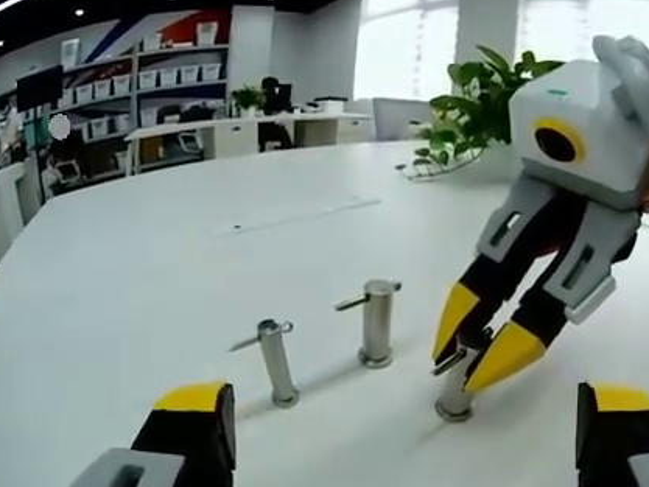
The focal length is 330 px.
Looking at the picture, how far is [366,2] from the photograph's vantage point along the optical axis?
12.150 ft

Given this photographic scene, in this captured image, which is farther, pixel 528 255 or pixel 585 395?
pixel 528 255

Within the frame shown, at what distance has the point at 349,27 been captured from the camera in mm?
4062

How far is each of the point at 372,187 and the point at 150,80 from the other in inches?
191.79

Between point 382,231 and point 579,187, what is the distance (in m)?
0.329

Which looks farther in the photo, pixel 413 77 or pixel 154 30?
pixel 154 30

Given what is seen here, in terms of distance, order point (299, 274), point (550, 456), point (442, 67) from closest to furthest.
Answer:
point (550, 456), point (299, 274), point (442, 67)

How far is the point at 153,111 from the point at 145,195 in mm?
4554

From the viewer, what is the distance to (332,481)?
148 millimetres

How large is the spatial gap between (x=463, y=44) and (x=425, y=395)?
10.579ft

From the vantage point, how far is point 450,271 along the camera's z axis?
1.149 feet

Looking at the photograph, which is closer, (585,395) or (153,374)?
(585,395)

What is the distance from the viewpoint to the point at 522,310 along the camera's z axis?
14.3 cm

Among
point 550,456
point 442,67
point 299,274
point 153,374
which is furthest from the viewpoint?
point 442,67

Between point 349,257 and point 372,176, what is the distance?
40.4cm

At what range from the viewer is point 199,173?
32.36 inches

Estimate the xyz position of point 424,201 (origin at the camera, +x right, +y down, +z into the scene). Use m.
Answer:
(0.181, -0.078, 0.580)

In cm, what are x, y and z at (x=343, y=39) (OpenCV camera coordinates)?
(12.7, -300.2, 422.8)

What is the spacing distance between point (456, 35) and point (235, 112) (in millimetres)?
2347

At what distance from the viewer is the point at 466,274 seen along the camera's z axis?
0.176 meters

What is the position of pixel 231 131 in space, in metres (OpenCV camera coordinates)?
(-0.852, -0.959, 2.706)

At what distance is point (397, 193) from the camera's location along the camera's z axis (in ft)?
2.029

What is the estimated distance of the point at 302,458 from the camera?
163mm
